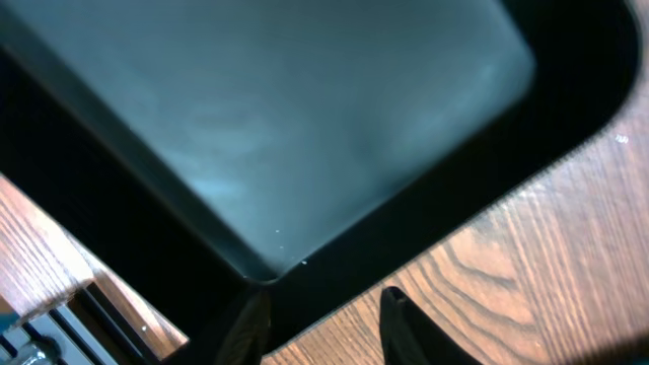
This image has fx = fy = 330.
Operator: Along the viewing direction, how far away is point x=308, y=342? Answer in millimeters.
Robot: 186 millimetres
Operator: Camera-to-point x=388, y=189 range? Answer in millimeters.
Robot: 152 millimetres
Operator: How far away does point x=403, y=241 sit from the point where this was shot? Answer in millimeters.
Robot: 125 millimetres
